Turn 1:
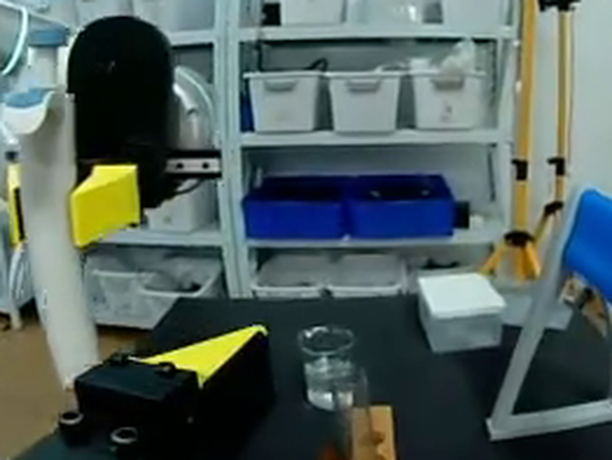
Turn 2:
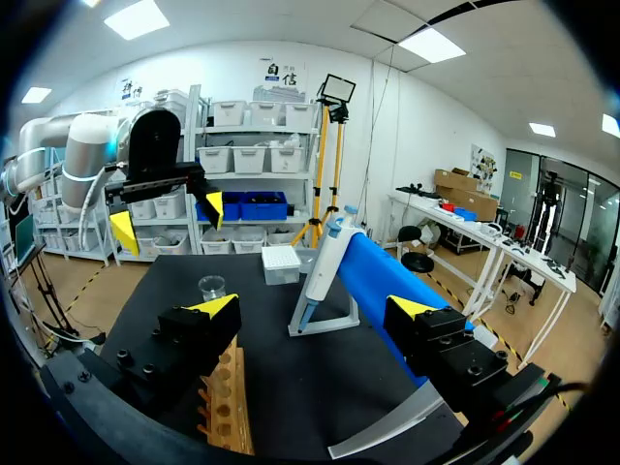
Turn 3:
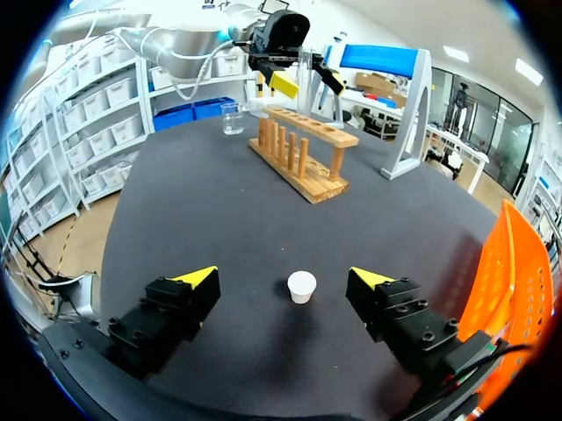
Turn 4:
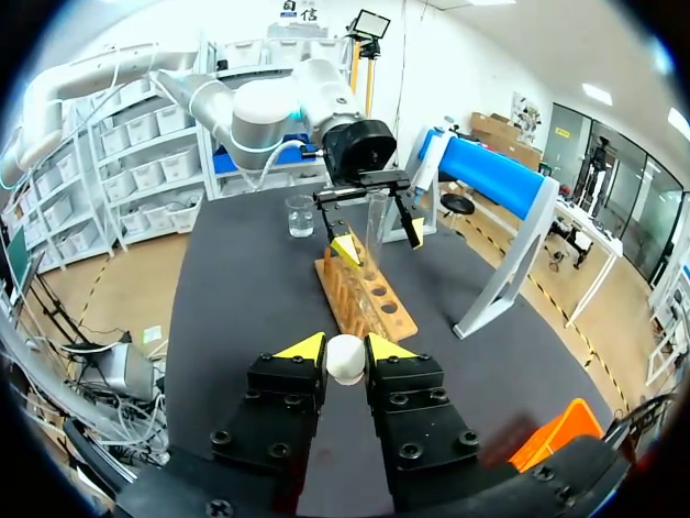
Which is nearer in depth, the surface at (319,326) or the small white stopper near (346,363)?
The small white stopper near (346,363)
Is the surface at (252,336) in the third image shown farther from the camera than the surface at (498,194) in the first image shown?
No
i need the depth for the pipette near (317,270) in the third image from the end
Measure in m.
0.28 meters
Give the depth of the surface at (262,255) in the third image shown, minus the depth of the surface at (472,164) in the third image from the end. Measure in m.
-2.85 meters
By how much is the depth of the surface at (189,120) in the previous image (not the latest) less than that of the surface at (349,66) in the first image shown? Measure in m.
0.77 meters
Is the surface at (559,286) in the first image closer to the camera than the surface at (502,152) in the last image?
Yes
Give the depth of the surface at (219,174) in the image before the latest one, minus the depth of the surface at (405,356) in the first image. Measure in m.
-0.35 meters
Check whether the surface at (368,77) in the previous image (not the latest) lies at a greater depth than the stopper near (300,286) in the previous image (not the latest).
Yes
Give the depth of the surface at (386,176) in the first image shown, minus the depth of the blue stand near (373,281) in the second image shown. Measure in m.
2.24 meters
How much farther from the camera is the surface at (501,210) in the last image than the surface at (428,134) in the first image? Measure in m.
0.79 meters
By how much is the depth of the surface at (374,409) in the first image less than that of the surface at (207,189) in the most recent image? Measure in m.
1.22 meters
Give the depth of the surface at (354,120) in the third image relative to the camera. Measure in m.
2.65 meters
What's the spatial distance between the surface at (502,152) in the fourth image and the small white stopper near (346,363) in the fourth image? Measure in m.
3.45 meters
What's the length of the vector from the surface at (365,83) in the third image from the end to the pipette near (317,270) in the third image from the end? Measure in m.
2.74 meters
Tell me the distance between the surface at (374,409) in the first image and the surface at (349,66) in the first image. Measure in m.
2.06 meters
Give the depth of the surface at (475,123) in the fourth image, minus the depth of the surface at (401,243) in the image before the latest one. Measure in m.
2.29 meters
